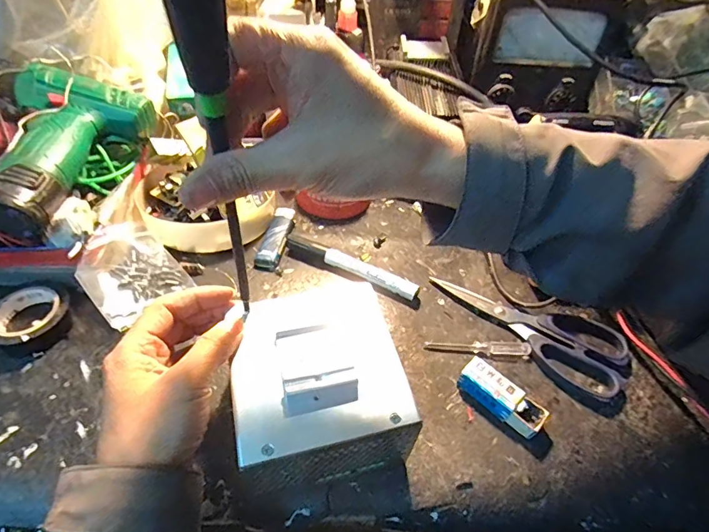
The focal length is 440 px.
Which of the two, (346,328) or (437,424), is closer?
(346,328)

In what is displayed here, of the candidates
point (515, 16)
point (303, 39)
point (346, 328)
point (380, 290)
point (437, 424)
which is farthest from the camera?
point (515, 16)

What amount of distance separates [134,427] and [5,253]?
246 millimetres

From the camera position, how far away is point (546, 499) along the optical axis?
0.308m

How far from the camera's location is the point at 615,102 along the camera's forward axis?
482 millimetres

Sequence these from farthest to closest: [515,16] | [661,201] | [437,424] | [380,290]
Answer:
[515,16], [380,290], [437,424], [661,201]

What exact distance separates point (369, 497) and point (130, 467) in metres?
0.164

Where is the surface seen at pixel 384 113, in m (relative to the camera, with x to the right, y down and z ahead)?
(0.014, -0.069, 0.198)

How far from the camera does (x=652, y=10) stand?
0.520m

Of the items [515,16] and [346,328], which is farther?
[515,16]

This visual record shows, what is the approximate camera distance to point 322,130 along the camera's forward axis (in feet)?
0.647

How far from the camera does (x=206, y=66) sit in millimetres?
174

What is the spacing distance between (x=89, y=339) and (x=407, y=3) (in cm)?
61.3

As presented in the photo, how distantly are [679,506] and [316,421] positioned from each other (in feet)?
0.894

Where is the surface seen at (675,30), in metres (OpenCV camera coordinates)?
(0.353, -0.258, 0.482)

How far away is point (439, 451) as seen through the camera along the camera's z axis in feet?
1.064

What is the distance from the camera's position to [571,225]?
22.0 centimetres

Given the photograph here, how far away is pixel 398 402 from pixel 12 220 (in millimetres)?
325

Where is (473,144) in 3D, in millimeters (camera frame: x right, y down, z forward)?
(56, -58, 208)

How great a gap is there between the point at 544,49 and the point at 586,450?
1.618ft

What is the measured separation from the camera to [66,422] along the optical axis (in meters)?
0.320

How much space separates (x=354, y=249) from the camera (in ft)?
1.519

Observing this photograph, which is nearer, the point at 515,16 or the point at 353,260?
the point at 353,260
